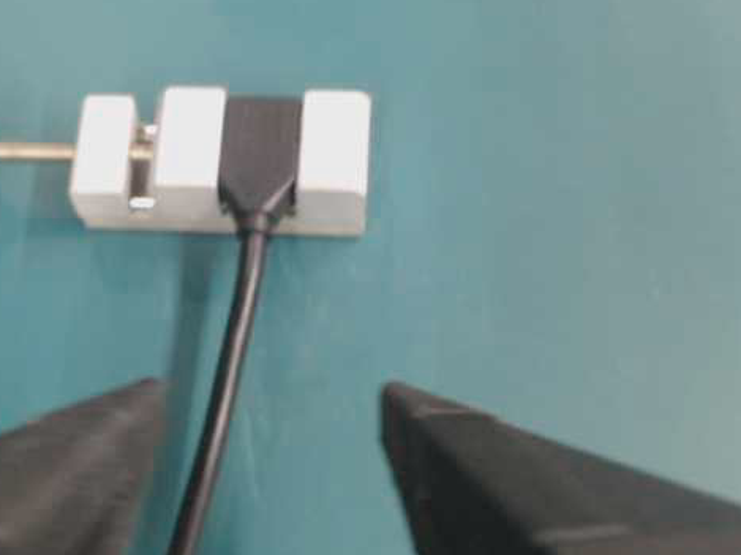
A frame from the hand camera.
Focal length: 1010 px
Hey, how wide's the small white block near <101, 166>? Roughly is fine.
Approximately 12 mm.
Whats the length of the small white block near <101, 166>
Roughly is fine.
Approximately 30 mm.
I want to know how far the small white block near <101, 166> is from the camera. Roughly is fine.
Approximately 222 mm.
